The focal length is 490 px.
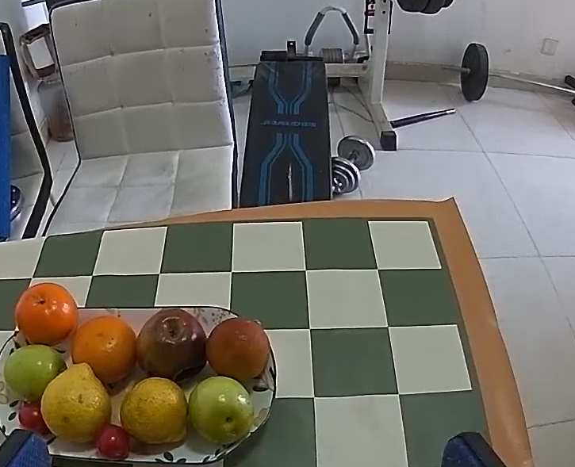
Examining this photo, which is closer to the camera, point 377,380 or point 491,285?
point 377,380

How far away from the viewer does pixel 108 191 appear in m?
1.099

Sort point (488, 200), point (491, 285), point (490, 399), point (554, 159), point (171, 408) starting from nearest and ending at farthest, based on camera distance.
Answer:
point (171, 408) < point (490, 399) < point (491, 285) < point (488, 200) < point (554, 159)

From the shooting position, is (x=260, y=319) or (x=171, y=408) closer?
(x=171, y=408)

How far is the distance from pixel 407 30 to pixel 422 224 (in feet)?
6.369

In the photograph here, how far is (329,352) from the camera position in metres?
0.463

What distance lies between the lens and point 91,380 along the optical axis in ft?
1.221

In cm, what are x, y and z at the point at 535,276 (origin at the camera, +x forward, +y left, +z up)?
(148.9, -83.5, -12.0)

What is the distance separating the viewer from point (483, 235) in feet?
5.309

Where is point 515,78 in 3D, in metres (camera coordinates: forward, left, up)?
(2.362, -1.235, 0.863)

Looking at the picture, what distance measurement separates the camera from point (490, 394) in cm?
42.8

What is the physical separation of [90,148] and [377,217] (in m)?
0.862

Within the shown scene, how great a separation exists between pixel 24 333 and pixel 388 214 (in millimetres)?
433

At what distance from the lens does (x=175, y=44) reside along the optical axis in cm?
103.5

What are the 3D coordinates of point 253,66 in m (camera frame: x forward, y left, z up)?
(2.203, 0.147, 0.785)

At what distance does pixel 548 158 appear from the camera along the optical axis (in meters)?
1.976

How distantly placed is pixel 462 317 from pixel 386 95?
1954 mm

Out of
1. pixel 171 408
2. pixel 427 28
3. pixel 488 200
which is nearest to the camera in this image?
pixel 171 408

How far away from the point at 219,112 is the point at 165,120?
13.5 centimetres

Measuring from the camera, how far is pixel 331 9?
199.3 centimetres

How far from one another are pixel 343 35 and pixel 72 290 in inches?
76.33

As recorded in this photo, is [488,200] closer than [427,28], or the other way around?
[488,200]

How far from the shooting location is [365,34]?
1.985m
